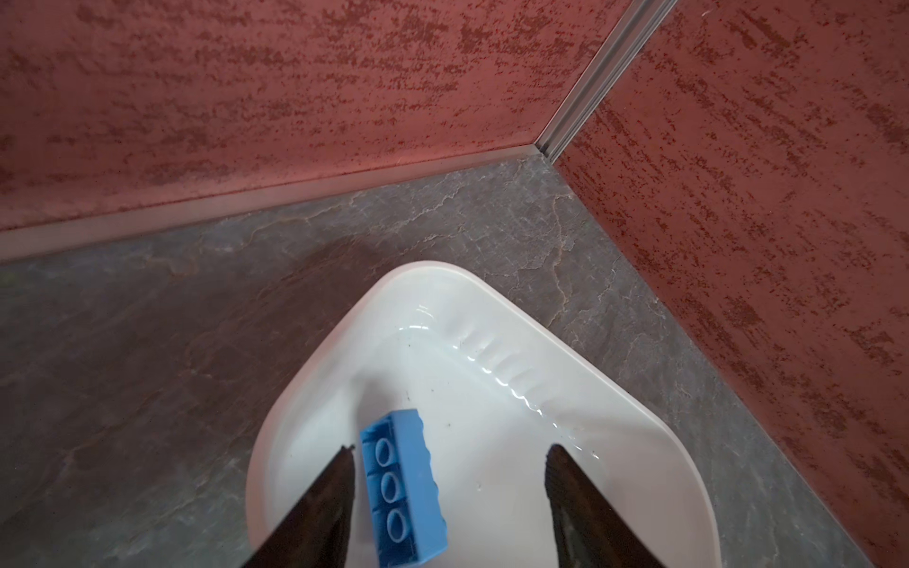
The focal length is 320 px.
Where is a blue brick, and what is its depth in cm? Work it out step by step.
Location: (408, 523)
Opposite edges: (368, 494), (435, 483)
Size in the image = sqrt((435 - 368)^2 + (494 - 483)^2) = 68 px
True size ≈ 3.4 cm
Distance from the camera = focal length * true size / size in the image = 320 * 3.4 / 68 = 16.0 cm
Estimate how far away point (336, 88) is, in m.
0.236
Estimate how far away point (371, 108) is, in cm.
27.0
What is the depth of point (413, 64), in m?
0.260
